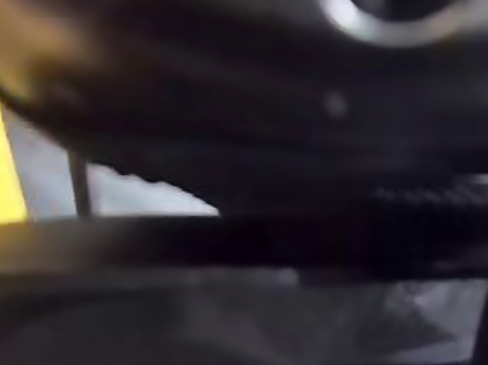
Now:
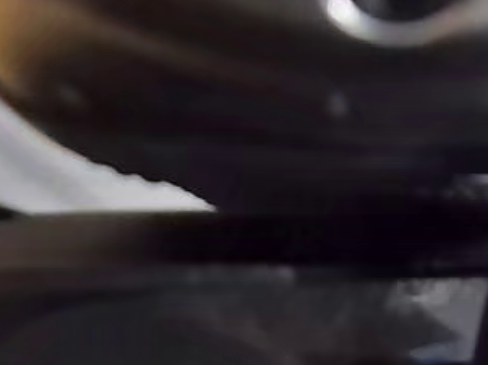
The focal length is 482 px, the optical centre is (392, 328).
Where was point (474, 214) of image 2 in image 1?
on the gripper
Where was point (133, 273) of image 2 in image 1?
on the gripper
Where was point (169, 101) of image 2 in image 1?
on the gripper
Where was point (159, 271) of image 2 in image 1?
on the gripper
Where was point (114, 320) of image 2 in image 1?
on the gripper
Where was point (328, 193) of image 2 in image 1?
on the gripper
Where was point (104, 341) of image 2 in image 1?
on the gripper
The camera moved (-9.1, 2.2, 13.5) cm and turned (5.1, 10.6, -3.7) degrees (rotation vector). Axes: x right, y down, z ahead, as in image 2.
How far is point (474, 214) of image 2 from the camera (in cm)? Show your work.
In image 1: it moves with the camera, so can't triangulate
Depth by eye ≈ 6.5 cm
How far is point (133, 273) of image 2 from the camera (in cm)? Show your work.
In image 1: it moves with the camera, so can't triangulate
Depth by eye ≈ 6.2 cm
